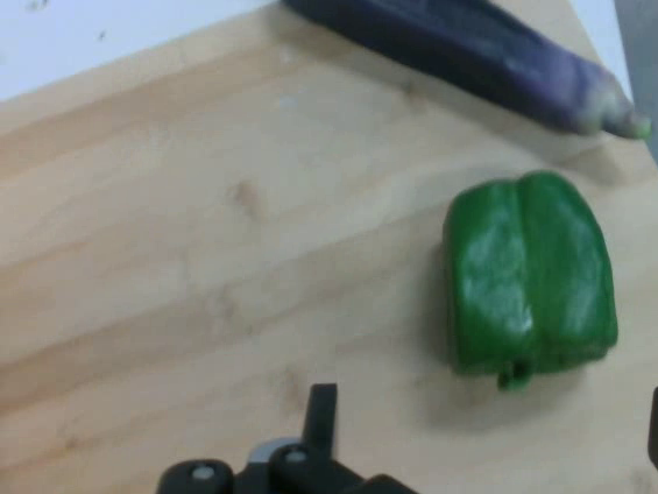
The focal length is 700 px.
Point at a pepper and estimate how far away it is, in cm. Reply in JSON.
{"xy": [531, 275], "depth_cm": 26.4}
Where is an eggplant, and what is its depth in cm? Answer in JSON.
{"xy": [466, 51], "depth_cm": 32.6}
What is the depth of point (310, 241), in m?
0.335
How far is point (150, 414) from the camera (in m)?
0.320
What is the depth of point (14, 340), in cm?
33.3
